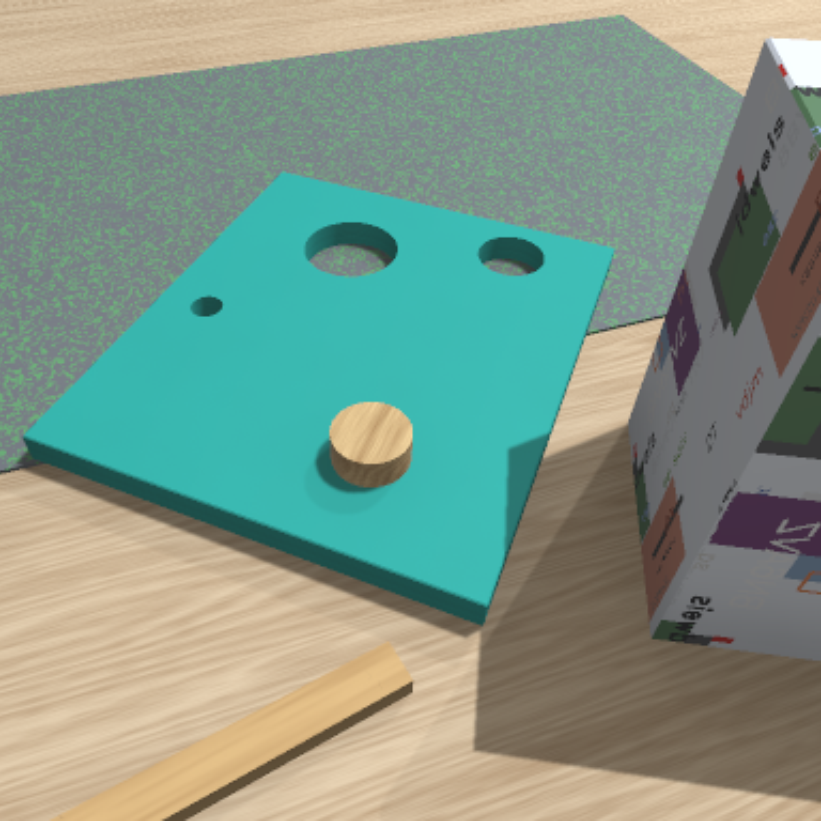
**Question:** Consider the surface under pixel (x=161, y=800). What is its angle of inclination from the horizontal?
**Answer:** about 0 degrees

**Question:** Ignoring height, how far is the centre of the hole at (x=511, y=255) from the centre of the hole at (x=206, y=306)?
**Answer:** about 5.0 inches

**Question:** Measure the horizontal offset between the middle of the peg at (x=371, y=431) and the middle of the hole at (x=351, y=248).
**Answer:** about 4.5 inches

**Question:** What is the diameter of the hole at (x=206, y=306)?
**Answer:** about 0.5 inches

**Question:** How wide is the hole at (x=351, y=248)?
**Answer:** about 1.6 inches

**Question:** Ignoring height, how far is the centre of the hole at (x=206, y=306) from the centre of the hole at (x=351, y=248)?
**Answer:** about 2.7 inches

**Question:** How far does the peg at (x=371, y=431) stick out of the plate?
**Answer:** about 0.4 inches

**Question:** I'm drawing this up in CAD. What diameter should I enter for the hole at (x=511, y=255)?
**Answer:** about 1.1 inches

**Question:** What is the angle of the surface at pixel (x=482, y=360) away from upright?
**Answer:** about 90 degrees

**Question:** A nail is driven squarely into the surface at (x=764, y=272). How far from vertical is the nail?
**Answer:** about 90 degrees

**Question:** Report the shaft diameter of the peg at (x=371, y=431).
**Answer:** about 1.0 inches

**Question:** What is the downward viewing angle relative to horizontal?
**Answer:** about 46 degrees

